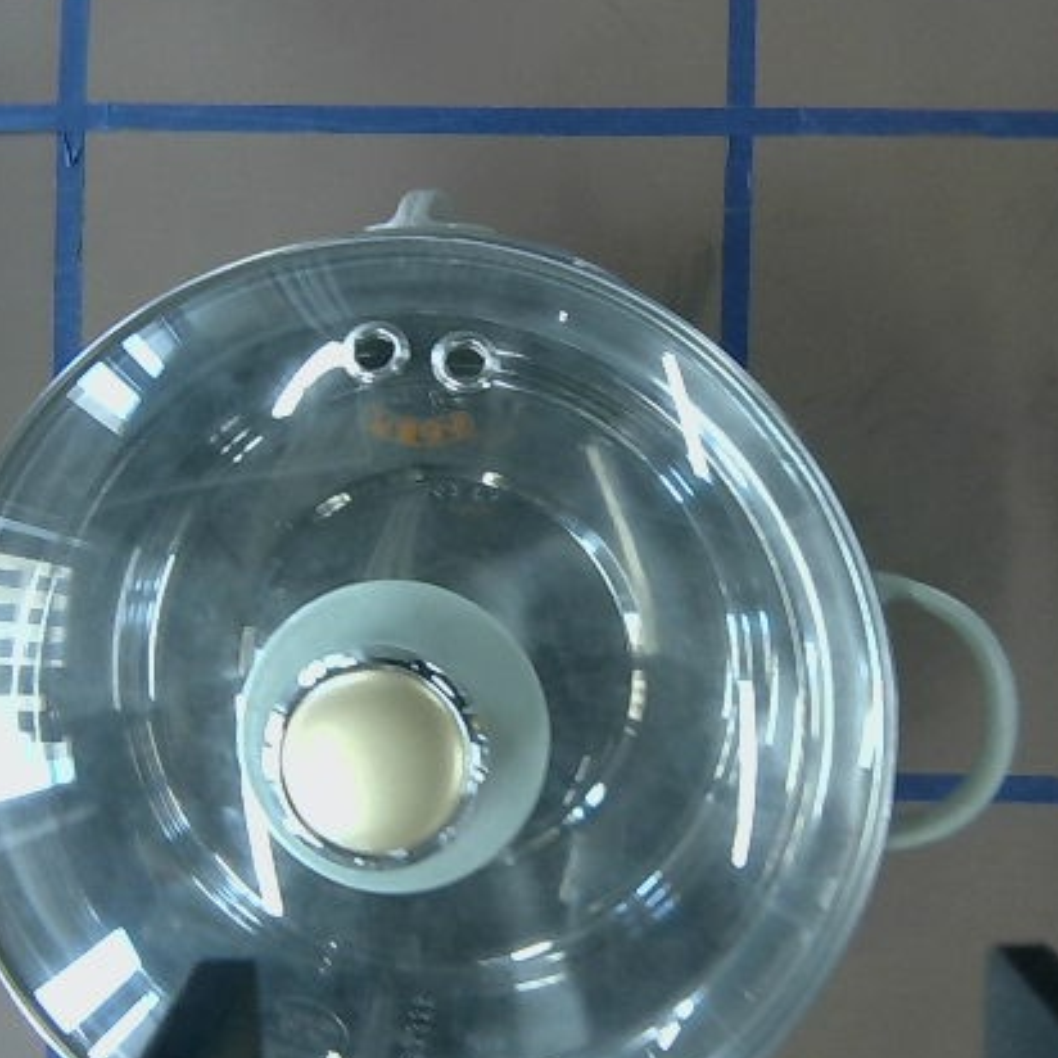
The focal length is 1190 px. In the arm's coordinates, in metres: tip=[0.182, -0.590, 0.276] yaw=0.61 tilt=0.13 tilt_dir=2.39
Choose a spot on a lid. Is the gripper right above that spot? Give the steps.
Lid: pixel (407, 645)
Going straight down, the gripper lands at: (587, 760)
Gap right in the picture ≈ -0.039 m
Gap up in the picture ≈ 0.040 m
Picture right, in the arm's axes = (cos(yaw), sin(yaw)) = (cos(0.61), sin(0.61)) = (0.820, 0.573)
Picture up, in the arm's axes = (-sin(yaw), cos(yaw)) = (-0.573, 0.820)
Move = gap right × picture right + gap up × picture up = -0.039 × (0.820, 0.573) + 0.040 × (-0.573, 0.820) = (-0.055, 0.010) m
Target = tip + move = (0.182, -0.590) + (-0.055, 0.010) = (0.127, -0.580) m
Distance to move = √((-0.055)² + 0.010²) = 0.056 m
Lined up (within 0.02 m)? 0.056 ≥ 0.02, so no
